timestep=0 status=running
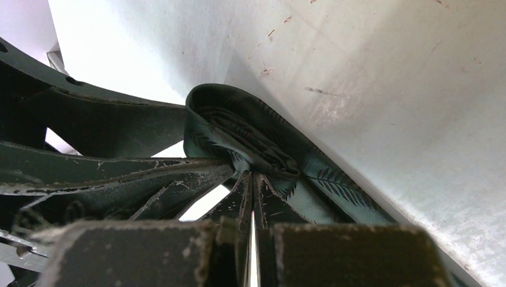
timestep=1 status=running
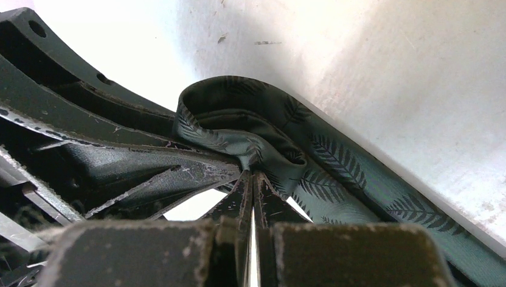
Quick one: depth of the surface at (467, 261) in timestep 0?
I'd estimate 10.3 centimeters.
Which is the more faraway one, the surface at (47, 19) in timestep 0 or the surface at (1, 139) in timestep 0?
The surface at (47, 19) in timestep 0, I'd say.
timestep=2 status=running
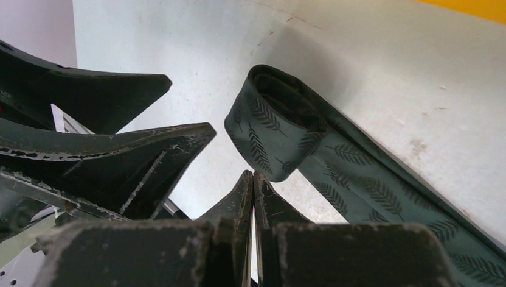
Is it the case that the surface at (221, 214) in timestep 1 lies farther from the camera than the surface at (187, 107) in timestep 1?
No
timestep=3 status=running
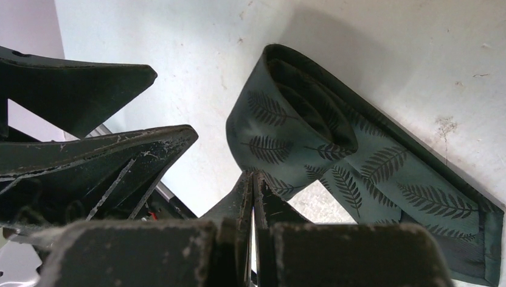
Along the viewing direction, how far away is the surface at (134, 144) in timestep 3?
Approximately 13.6 centimeters.
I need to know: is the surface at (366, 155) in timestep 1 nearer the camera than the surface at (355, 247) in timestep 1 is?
No
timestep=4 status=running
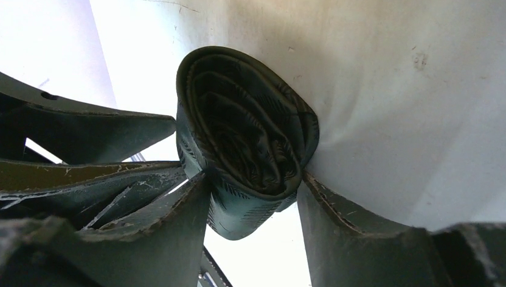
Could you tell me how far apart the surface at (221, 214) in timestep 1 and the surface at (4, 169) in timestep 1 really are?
Approximately 8.8 centimeters.
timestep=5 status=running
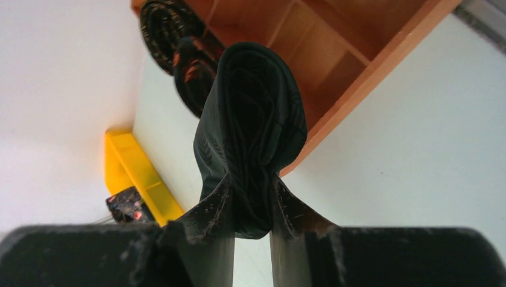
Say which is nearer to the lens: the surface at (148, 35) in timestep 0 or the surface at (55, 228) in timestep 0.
That's the surface at (55, 228) in timestep 0.
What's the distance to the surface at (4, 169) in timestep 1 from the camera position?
Close to 10.1 centimeters.
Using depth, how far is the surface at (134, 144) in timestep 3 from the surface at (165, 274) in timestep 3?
~11.9 centimeters
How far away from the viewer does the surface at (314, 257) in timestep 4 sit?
The depth is 9.9 centimeters.
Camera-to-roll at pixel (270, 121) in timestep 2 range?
About 18.7 centimeters from the camera.
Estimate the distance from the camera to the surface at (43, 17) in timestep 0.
Roughly 41.3 centimeters from the viewpoint.
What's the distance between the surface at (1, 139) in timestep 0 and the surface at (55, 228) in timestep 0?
About 4.9 centimeters, straight-line.
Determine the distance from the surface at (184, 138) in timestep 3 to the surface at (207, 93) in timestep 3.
Roughly 11.2 centimeters in a straight line.
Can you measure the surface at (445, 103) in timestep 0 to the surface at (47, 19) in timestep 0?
About 54.8 centimeters apart.
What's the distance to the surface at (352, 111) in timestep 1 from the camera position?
That's 12.1 centimeters.
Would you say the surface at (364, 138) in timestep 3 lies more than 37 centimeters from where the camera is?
No
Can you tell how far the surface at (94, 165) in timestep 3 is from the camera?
Looks like 13.0 centimeters.
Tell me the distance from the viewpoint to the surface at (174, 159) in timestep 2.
The depth is 17.7 centimeters.
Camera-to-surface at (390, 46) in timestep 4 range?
Around 9.0 centimeters.
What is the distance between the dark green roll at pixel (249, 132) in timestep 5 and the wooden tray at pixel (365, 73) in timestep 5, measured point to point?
That's roughly 11.3 centimeters.
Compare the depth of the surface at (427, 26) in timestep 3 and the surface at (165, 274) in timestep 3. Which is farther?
The surface at (427, 26) in timestep 3 sits farther back.
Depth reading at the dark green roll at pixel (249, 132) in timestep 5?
Estimated at 13.1 centimeters.
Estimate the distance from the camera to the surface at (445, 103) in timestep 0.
Its depth is about 8.8 centimeters.
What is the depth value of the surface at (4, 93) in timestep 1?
Estimated at 8.5 centimeters.
